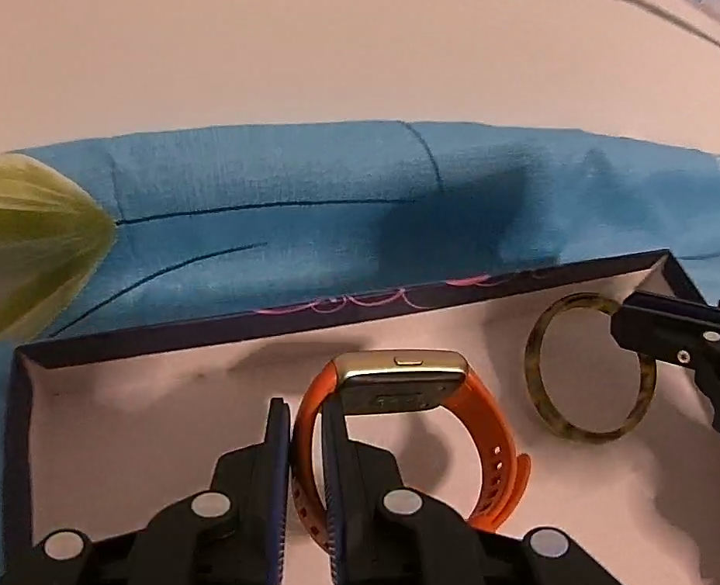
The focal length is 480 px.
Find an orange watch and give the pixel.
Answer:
[483,449]

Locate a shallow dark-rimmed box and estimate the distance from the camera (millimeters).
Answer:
[17, 410], 111 millimeters

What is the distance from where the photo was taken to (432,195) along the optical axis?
0.727ft

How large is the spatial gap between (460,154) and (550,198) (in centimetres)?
6.9

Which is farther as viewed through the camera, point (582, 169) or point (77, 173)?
point (582, 169)

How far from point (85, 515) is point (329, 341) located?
3.94 inches

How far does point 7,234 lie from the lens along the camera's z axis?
0.160 m

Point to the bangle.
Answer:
(548, 410)

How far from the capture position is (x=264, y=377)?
15.7cm

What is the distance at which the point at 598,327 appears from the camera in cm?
21.0

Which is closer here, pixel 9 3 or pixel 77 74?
pixel 9 3

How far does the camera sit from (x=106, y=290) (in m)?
0.196

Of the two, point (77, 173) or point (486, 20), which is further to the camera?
point (486, 20)

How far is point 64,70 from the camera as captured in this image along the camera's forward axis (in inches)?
5.62

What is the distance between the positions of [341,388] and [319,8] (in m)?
0.142

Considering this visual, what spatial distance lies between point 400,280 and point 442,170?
0.060 meters

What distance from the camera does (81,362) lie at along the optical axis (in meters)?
0.132

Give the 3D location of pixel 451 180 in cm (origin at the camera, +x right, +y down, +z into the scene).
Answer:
(4.4, -5.3, 22.1)

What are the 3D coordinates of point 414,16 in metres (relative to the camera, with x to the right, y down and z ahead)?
(0.026, -0.116, 0.178)

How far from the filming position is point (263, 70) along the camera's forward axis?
17.7 centimetres
